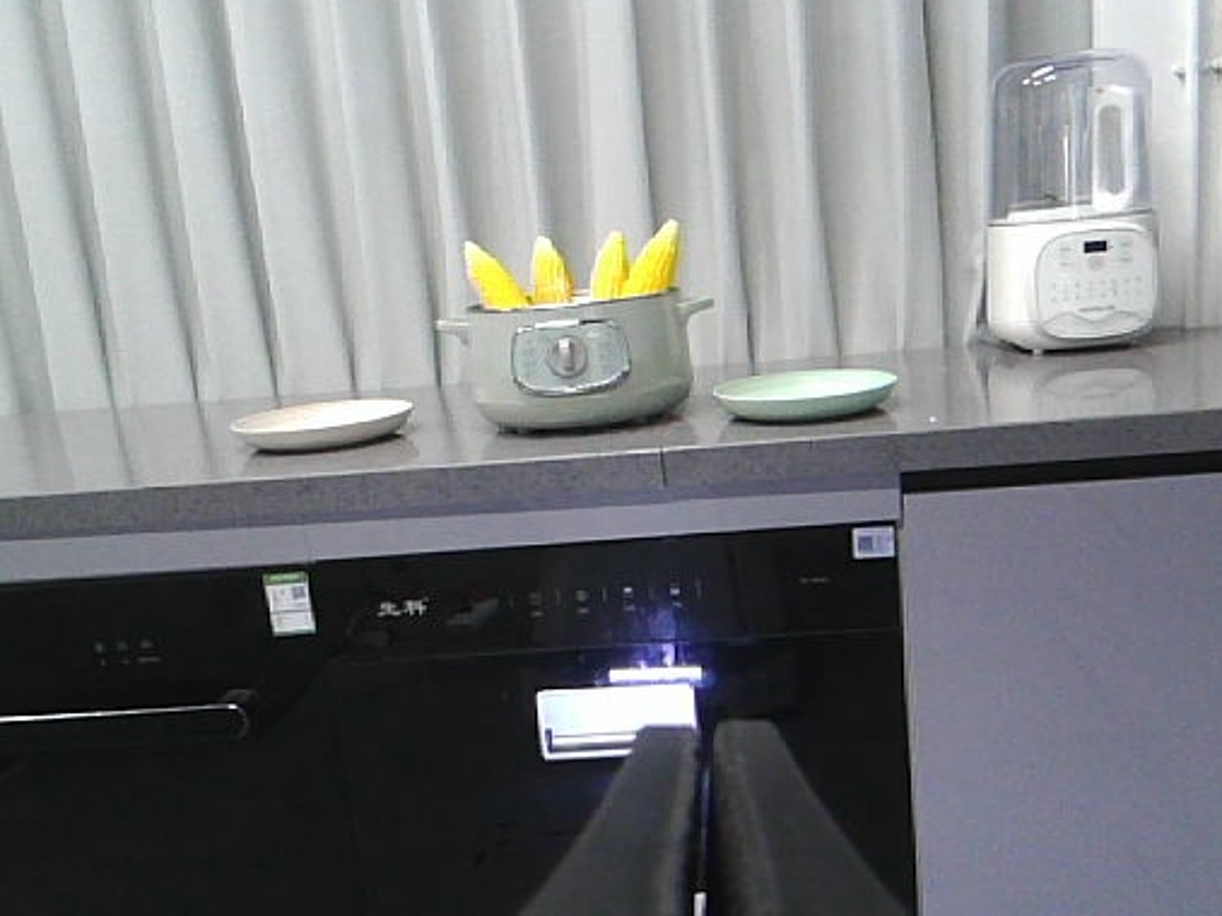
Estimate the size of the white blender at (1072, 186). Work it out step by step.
Real span ≈ 36.6 cm
Edges: (1072, 54), (1072, 345)
Apparent span = 345 − 54 = 291 px
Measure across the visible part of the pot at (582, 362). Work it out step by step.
Real span ≈ 24.2 cm
Edges: (467, 372), (688, 353)
Apparent span = √((688 − 467)² + (372 − 353)²) = 222 px
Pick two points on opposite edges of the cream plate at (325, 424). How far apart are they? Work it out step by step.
Real span ≈ 17.9 cm
Edges: (238, 434), (408, 415)
Apparent span = √((408 − 238)² + (434 − 415)²) = 171 px
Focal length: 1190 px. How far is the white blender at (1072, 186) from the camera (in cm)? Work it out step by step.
Distance from the camera = focal length × real span ÷ apparent span = 1190 × 36.6 ÷ 291 = 149.7 cm
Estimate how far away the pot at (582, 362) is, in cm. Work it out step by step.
Distance from the camera = focal length × real span ÷ apparent span = 1190 × 24.2 ÷ 222 = 129.7 cm
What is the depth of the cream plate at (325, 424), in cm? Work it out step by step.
Distance from the camera = focal length × real span ÷ apparent span = 1190 × 17.9 ÷ 171 = 124.6 cm
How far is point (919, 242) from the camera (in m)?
1.717
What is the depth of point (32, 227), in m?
1.754
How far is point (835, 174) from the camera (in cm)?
171.9
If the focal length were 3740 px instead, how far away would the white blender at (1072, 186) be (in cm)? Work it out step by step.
Distance from the camera = focal length × real span ÷ apparent span = 3740 × 36.6 ÷ 291 = 470.4 cm
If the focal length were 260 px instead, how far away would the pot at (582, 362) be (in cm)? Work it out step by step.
Distance from the camera = focal length × real span ÷ apparent span = 260 × 24.2 ÷ 222 = 28.3 cm
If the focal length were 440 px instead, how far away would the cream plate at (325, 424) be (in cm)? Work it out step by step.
Distance from the camera = focal length × real span ÷ apparent span = 440 × 17.9 ÷ 171 = 46.1 cm
